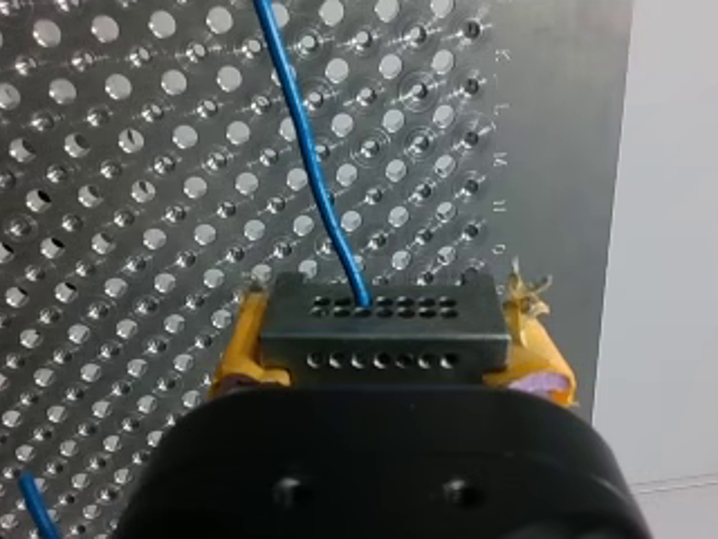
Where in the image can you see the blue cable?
(315, 169)

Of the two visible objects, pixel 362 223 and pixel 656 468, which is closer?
pixel 362 223

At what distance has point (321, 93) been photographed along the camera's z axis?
0.285 meters

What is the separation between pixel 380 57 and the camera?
0.921 feet

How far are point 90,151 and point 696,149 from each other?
96.6 centimetres

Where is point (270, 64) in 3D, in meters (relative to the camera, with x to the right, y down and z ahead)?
(-0.036, -0.083, 0.279)

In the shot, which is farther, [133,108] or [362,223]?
[362,223]

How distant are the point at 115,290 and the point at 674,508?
1.236 m

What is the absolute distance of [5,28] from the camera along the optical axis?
10.58 inches

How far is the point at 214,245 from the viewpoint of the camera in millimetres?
311

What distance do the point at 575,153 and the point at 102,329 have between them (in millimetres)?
234

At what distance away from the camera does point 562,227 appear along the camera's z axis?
31.8 cm

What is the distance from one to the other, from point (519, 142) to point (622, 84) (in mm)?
50

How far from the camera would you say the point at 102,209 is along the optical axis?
30.1cm

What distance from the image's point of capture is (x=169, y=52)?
0.905 ft

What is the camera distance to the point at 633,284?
1106 mm

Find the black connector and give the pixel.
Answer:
[380, 331]

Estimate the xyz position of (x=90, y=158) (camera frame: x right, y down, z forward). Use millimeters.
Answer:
(-112, -46, 291)

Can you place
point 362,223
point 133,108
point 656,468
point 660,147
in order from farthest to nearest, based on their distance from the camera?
point 656,468 → point 660,147 → point 362,223 → point 133,108
